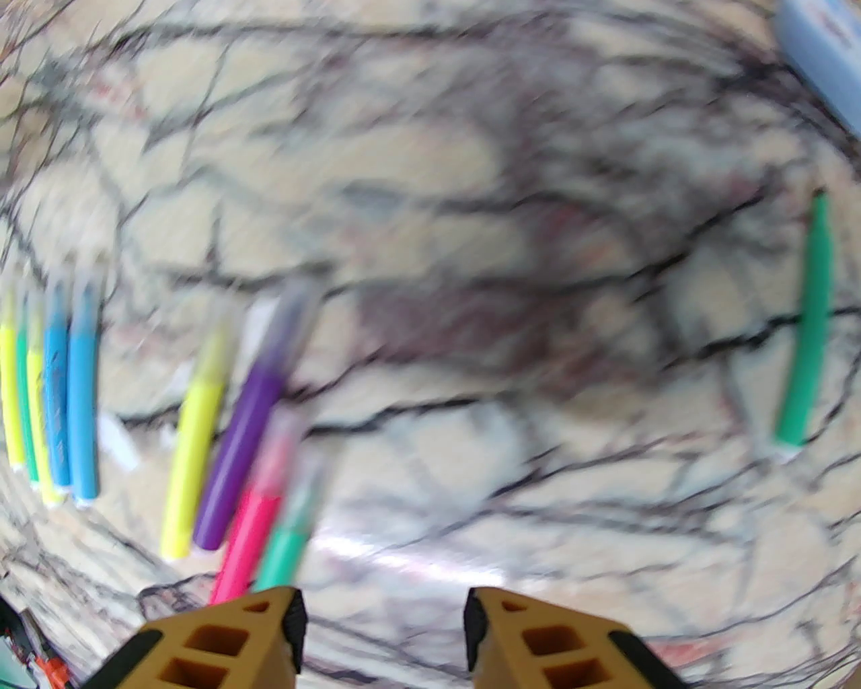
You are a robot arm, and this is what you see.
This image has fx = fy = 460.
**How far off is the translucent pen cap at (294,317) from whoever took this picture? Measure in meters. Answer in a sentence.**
Relative to the camera, the translucent pen cap at (294,317) sits at a depth of 0.173 meters.

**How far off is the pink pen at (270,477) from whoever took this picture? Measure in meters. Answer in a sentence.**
Relative to the camera, the pink pen at (270,477) sits at a depth of 0.167 meters.

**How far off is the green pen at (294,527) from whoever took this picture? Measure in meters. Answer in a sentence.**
Relative to the camera, the green pen at (294,527) sits at a depth of 0.172 meters.

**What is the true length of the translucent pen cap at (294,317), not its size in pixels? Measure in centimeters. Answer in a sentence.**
The estimated length of the translucent pen cap at (294,317) is 3.9 centimeters.

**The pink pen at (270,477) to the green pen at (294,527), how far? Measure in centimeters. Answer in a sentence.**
Between the pink pen at (270,477) and the green pen at (294,527), the distance is 2.5 centimeters.

